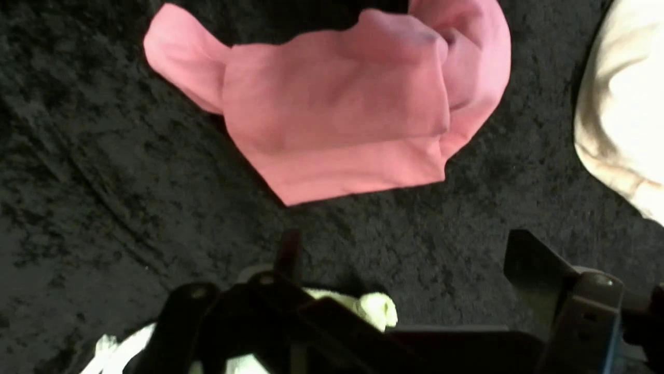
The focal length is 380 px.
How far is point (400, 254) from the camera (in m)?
0.340
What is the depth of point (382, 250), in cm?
33.5
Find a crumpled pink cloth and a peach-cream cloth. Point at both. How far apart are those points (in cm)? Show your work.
Crumpled pink cloth: pixel (337, 108), depth ≈ 22.0 cm
Peach-cream cloth: pixel (633, 104), depth ≈ 29.1 cm
Gap in the image plane ≈ 22.7 cm
Depth gap = 29.1 − 22.0 = 7.1 cm
Straight-line distance = √(gap in the image plane² + depth gap²) = √(22.7² + 7.1²) = 23.8 cm
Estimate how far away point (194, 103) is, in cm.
27.1
